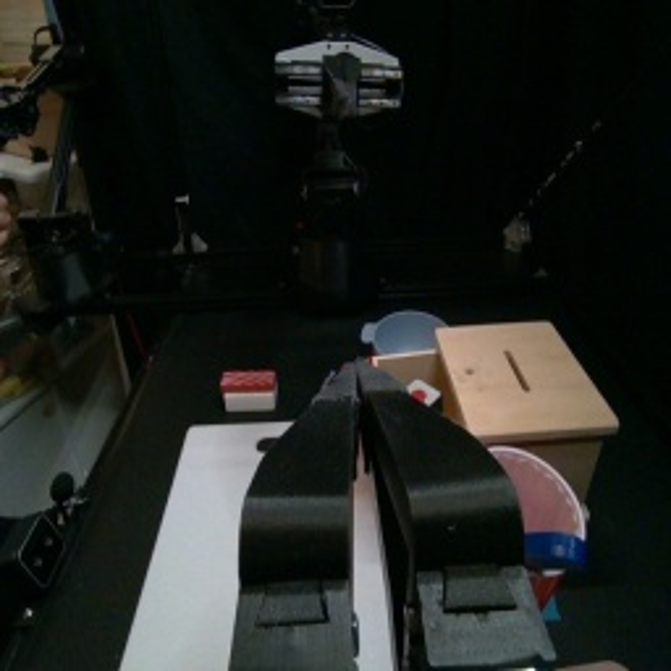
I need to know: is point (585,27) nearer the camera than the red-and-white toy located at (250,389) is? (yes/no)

no

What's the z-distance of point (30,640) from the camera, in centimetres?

I'd estimate 37.7 centimetres.

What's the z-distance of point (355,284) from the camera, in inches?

Depth: 30.2 inches.

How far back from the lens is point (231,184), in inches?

39.4 inches.

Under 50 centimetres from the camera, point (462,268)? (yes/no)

no

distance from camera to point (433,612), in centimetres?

Around 6.8 centimetres.

